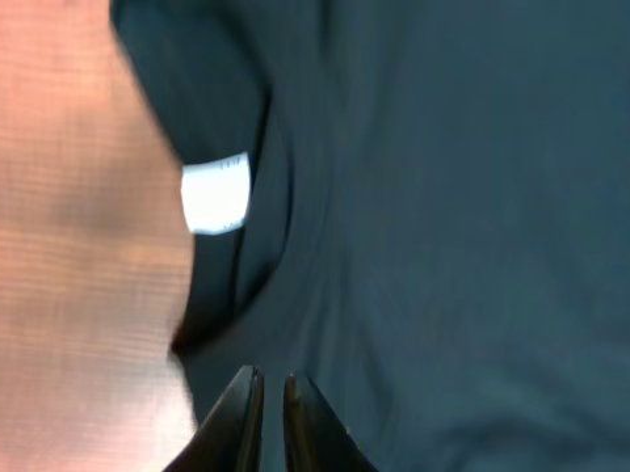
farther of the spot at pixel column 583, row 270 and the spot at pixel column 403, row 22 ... the spot at pixel column 583, row 270
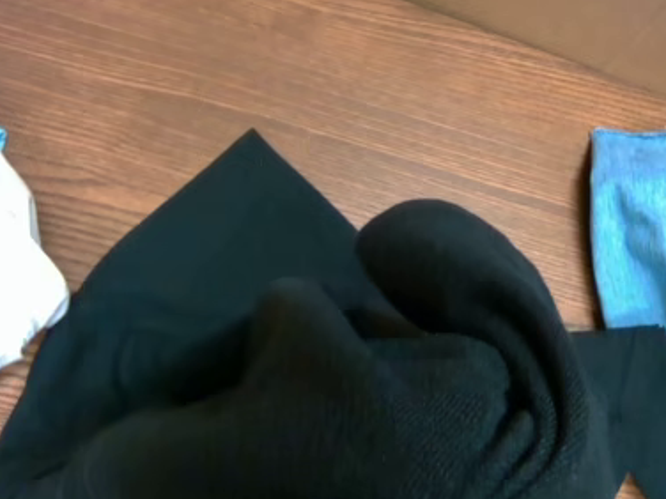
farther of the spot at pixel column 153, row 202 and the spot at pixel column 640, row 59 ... the spot at pixel column 640, row 59
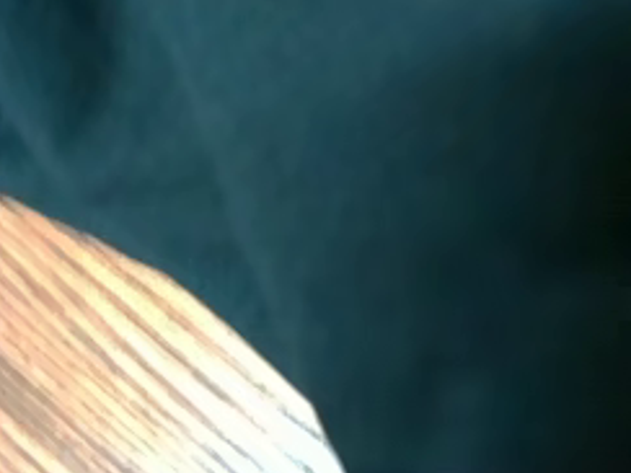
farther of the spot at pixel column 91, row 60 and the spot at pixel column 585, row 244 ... the spot at pixel column 91, row 60
